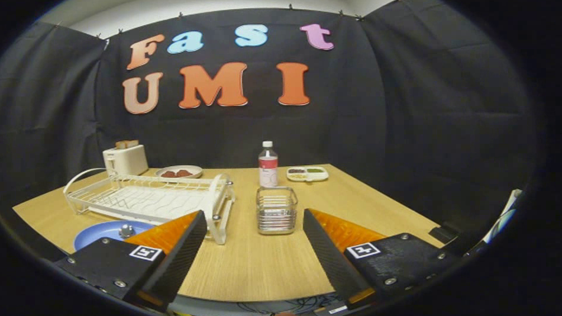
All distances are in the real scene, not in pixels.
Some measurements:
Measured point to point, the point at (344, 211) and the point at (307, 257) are 20 cm apart.
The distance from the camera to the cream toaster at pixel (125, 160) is 57 cm.
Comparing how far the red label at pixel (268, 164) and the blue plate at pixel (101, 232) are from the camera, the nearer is the blue plate.
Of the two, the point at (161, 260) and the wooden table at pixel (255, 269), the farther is the wooden table at pixel (255, 269).
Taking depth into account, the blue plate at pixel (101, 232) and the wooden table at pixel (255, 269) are 32 cm apart.
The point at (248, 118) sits 85 cm from the camera.
